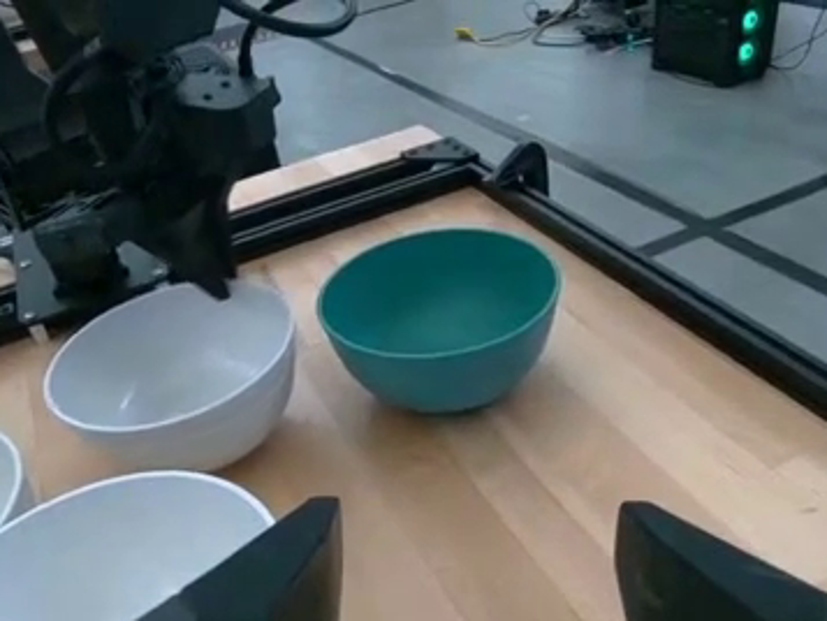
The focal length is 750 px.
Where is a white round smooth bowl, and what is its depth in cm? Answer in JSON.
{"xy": [167, 383], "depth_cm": 50.5}
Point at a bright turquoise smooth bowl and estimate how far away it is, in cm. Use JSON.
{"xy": [441, 302], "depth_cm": 53.4}
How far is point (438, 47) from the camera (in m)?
4.424
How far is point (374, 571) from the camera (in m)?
0.390
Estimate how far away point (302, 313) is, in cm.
59.5
